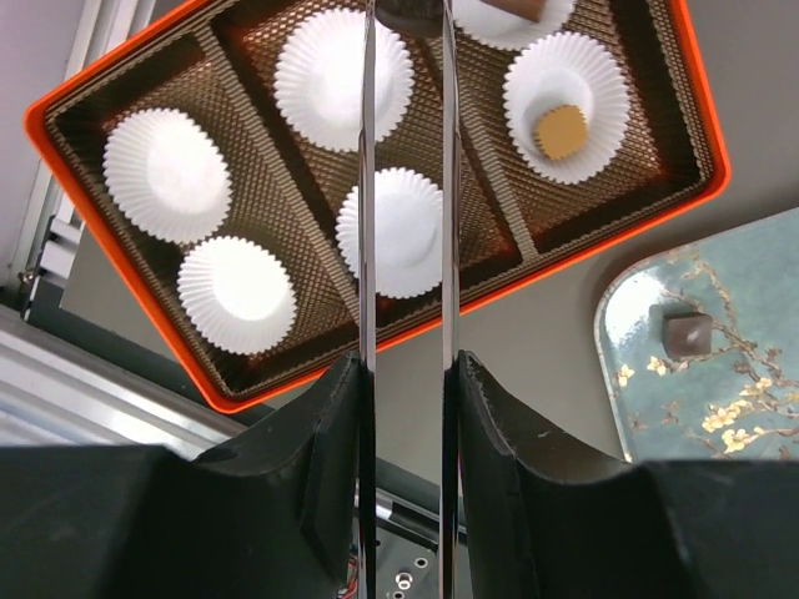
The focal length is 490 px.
Excluding the object nearer the right edge of the view, which one remains, the dark square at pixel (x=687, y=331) or the white paper cup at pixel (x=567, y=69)?
The white paper cup.
If the camera image were flipped horizontally, on which side of the dark square would the white paper cup appear, left or right?
Right.
Lit by the same flash from equal distance, which of the dark square or the white paper cup would block more of the light?
The white paper cup.
Comparing the white paper cup with the dark square, is it an error to call the white paper cup the smaller one?
Yes.
